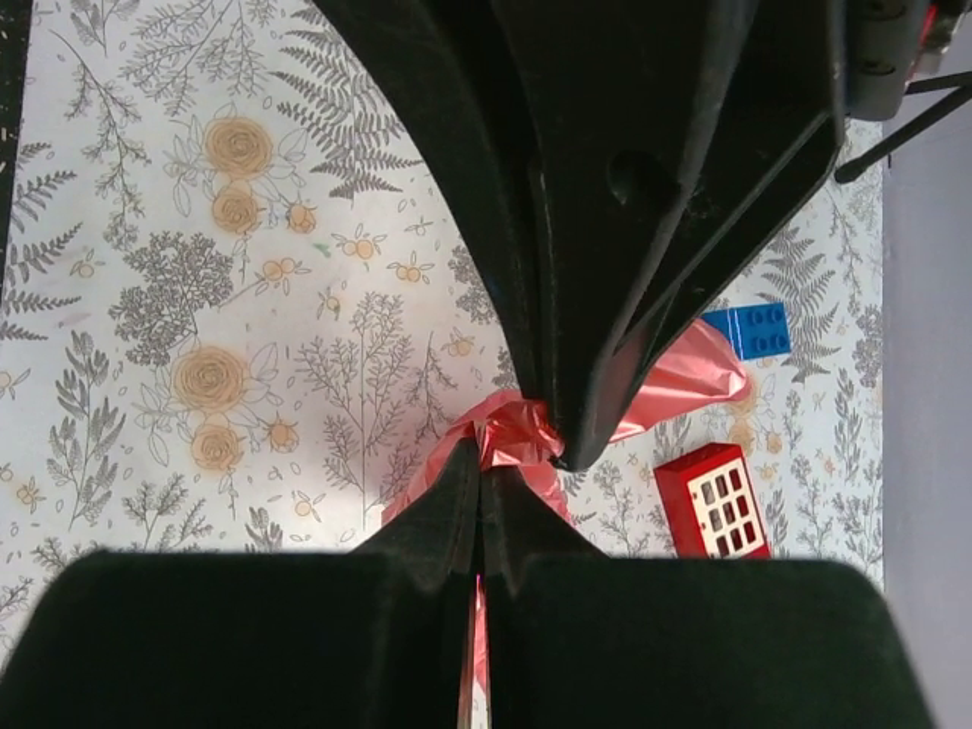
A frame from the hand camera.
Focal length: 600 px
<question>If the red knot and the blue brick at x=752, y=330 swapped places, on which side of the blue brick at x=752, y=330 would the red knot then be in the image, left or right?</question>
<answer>right</answer>
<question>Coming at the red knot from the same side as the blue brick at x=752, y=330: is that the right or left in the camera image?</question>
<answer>right</answer>
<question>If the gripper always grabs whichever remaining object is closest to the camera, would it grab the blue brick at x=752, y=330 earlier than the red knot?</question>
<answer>no</answer>
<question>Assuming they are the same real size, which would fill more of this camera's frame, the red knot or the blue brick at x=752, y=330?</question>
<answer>the red knot</answer>
